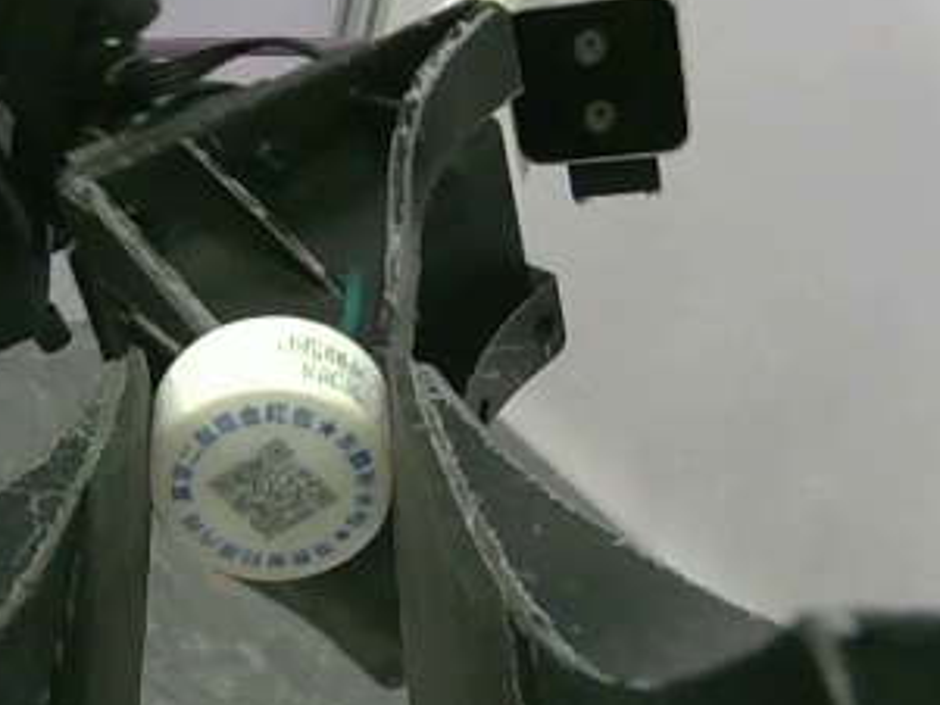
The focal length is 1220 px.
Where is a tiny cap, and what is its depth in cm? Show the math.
Location: (270, 457)
Opposite edges: (271, 316), (271, 578)
Size in pixels = 578 − 316 = 262 px
Real size ≈ 3.2 cm
Distance = focal length × real size / size in pixels = 1220 × 3.2 / 262 = 14.9 cm
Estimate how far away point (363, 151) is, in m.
0.247
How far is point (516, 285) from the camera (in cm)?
28.3
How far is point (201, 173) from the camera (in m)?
0.232
